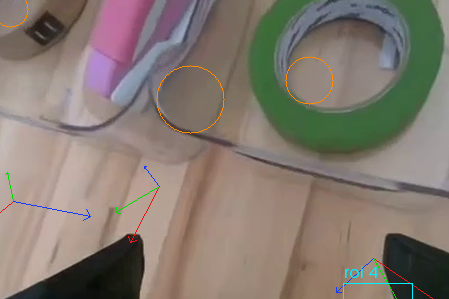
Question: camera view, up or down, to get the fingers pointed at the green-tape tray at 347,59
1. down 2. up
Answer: 2.

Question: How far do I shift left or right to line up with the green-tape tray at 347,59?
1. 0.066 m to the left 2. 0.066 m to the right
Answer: 2.

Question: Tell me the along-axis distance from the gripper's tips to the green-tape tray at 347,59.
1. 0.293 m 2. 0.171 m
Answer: 2.

